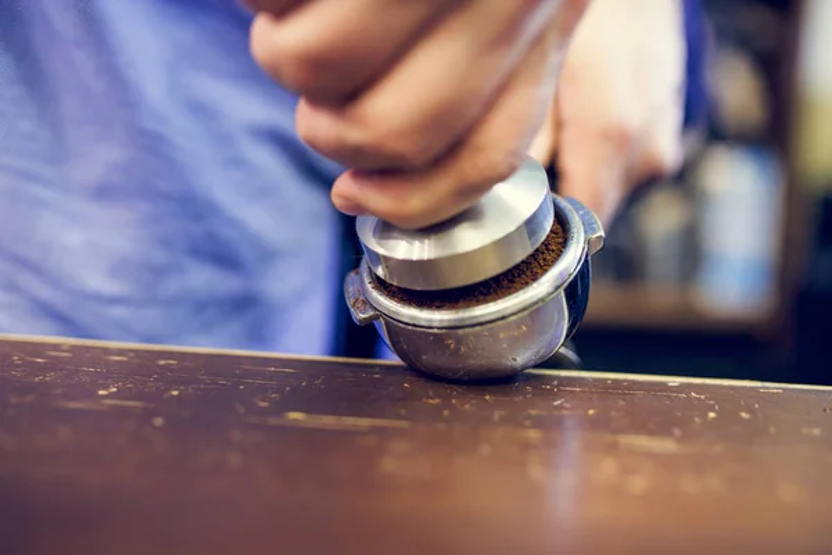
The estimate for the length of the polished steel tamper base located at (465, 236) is 58 millimetres.
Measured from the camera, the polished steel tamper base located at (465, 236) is 319 millimetres away.
